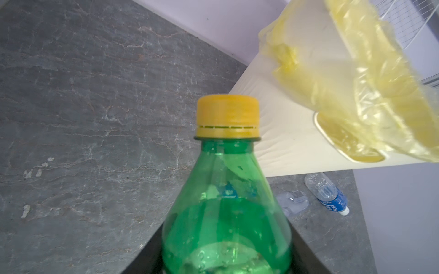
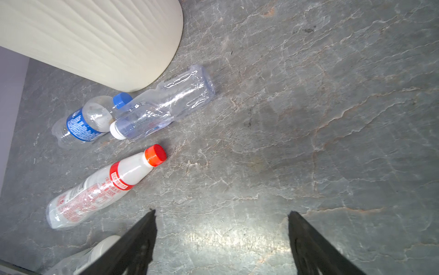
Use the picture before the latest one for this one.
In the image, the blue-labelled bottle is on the right.
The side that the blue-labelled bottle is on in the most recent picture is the left.
